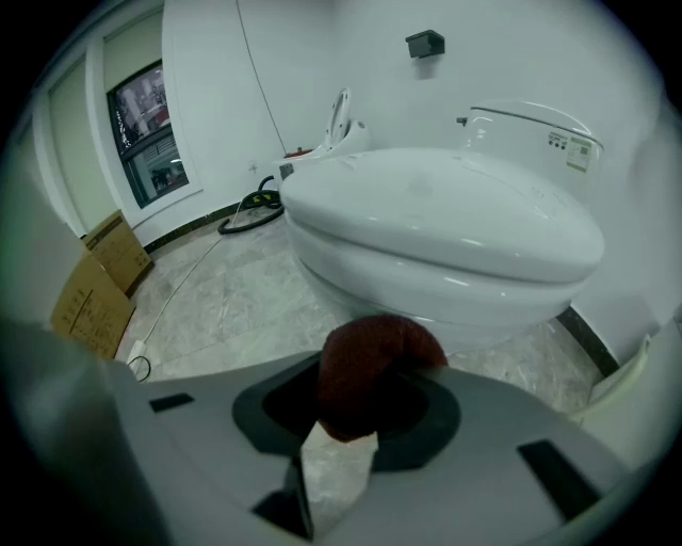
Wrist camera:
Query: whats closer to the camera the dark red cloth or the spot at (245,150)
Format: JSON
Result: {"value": "dark red cloth"}
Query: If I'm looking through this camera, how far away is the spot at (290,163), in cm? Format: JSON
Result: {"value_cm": 76}
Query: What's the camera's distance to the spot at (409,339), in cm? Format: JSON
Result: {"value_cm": 8}
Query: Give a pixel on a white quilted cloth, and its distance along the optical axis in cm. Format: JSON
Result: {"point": null, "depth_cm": null}
